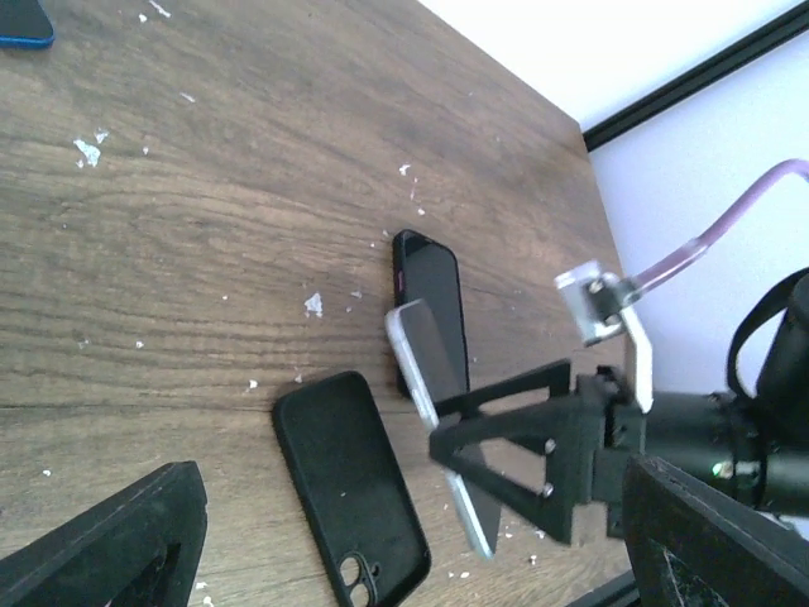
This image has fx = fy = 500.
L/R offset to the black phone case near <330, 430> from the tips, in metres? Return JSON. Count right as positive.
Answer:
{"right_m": -0.053}
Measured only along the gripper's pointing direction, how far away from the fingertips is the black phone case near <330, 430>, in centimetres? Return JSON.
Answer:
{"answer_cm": 19.1}
